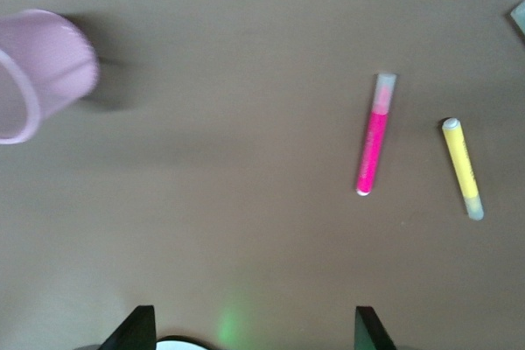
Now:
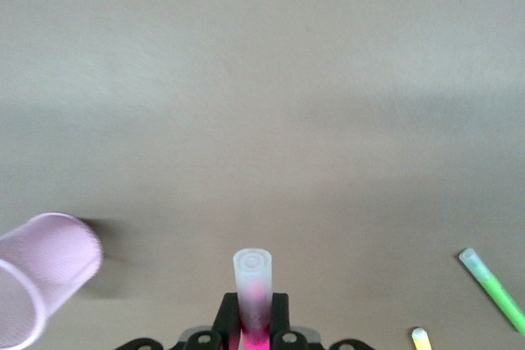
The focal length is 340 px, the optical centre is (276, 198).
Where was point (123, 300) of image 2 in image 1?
[132, 112]
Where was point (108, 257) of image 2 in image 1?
[103, 61]
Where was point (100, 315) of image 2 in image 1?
[114, 131]
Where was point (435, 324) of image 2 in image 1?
[471, 113]
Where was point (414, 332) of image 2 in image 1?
[445, 122]
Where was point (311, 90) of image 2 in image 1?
out of view
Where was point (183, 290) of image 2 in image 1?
[188, 94]
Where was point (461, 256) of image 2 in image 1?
[514, 12]
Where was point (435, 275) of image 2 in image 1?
[475, 46]
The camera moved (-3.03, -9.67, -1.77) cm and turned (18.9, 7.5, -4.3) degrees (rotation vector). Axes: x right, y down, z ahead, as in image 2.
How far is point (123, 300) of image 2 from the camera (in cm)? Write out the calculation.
Same point in image 1: (132, 112)
Lens distortion: small
With the camera's turn undone = (132, 112) rotated by (-18.9, -7.5, 4.3) degrees = (85, 212)
Parallax in y = 212 - 300 = -88 px
Pixels from centre = 212 - 198 = 14 px
Depth = (focal length · move down - pixels from centre · move ahead) / parallax = (340 · (-9.67) - 14 · (-1.77)) / (-88) = (-3287.8 - (-24.78)) / (-88) = -3263.02 / (-88) = 37.1 cm
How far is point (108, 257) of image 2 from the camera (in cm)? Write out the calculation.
Same point in image 1: (103, 61)
Lens distortion: small
With the camera's turn undone = (103, 61) rotated by (-18.9, -7.5, 4.3) degrees = (67, 161)
Parallax in y = 161 - 257 = -96 px
Pixels from centre = 161 - 198 = -37 px
Depth = (focal length · move down - pixels from centre · move ahead) / parallax = (340 · (-9.67) - (-37) · (-1.77)) / (-96) = (-3287.8 - 65.49) / (-96) = -3353.29 / (-96) = 34.9 cm
